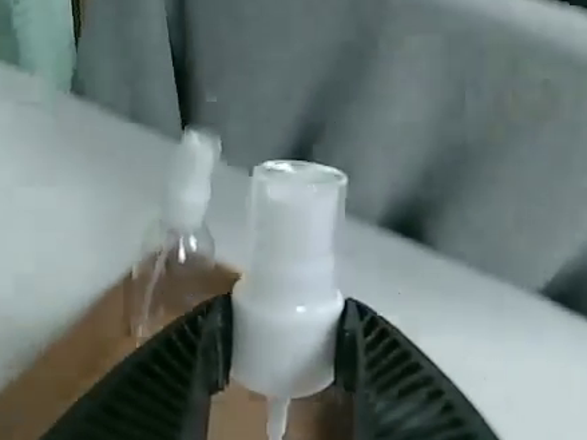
[request] Let me know the depth of point column 317, row 44. In cm, please. Return JSON.
[reply] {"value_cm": 48}
[request] depth from camera for point column 289, row 301
In cm, please. Return JSON.
[reply] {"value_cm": 13}
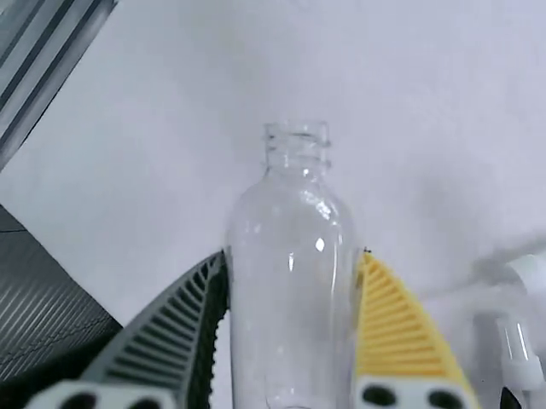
[request] Let me know the depth of point column 374, row 130. In cm, please. Return JSON.
[reply] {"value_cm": 29}
[request] depth from camera for point column 178, row 62
In cm, please. Return JSON.
[reply] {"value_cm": 32}
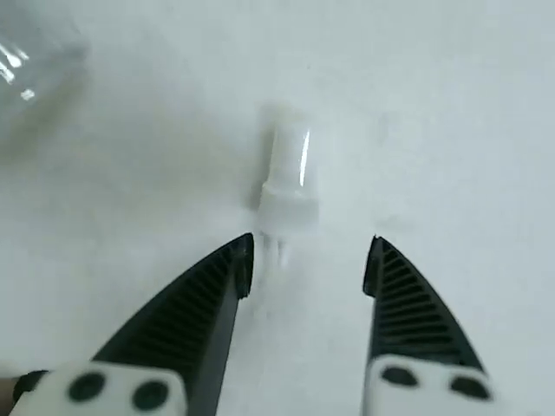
[request] Let me know the depth of point column 26, row 216. In cm, please. Return JSON.
[reply] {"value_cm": 16}
[request] depth from camera for point column 493, row 281
In cm, please. Return JSON.
[reply] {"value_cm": 18}
